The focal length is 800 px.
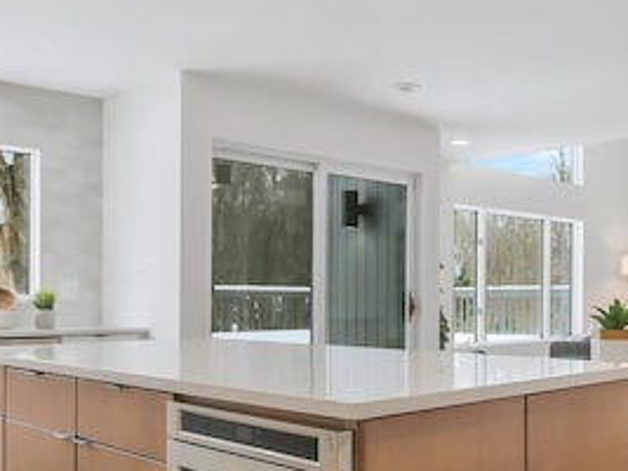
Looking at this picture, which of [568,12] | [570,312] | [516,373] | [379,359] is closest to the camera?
[516,373]

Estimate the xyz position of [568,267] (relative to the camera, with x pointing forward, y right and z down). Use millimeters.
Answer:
(9616, 3151, 387)

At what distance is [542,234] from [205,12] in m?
6.47

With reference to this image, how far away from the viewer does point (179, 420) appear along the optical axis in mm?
1909

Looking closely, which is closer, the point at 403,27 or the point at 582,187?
the point at 403,27

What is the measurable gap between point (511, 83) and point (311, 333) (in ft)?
6.75

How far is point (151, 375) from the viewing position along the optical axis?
2.01 meters

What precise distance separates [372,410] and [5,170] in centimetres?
435

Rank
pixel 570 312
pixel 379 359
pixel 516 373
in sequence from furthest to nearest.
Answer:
pixel 570 312 > pixel 379 359 > pixel 516 373

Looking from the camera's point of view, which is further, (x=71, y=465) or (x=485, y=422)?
(x=71, y=465)

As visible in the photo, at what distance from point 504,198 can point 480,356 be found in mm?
6585

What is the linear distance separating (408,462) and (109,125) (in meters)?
4.35

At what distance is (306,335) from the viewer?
5384mm

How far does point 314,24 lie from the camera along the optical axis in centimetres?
390

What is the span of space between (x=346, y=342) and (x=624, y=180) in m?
6.28

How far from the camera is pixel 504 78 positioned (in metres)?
4.69

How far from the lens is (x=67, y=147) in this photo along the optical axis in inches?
213

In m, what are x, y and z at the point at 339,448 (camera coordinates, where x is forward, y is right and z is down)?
(1.47, 0.05, 0.40)

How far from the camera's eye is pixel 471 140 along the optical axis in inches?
256

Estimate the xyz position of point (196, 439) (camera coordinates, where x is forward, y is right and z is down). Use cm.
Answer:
(184, -26, 46)

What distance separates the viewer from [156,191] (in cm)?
495

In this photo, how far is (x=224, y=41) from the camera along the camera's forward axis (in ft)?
13.8

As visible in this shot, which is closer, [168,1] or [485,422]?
[485,422]
